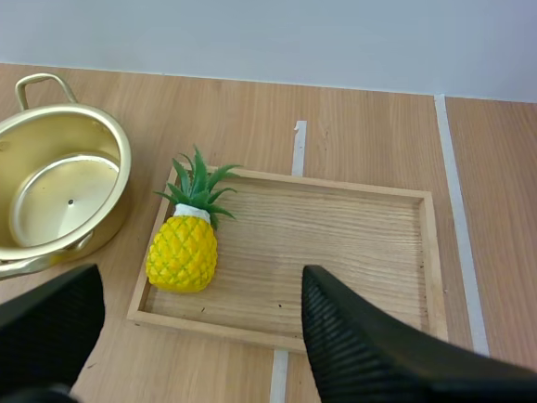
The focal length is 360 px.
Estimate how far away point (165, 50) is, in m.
0.443
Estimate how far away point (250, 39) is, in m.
0.409
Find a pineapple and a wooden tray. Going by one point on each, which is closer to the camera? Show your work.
Pineapple: at (182, 247), depth ≈ 28.6 cm
Wooden tray: at (342, 245), depth ≈ 34.0 cm
Depths: 28.6 < 34.0
Answer: pineapple
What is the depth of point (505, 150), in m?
0.393
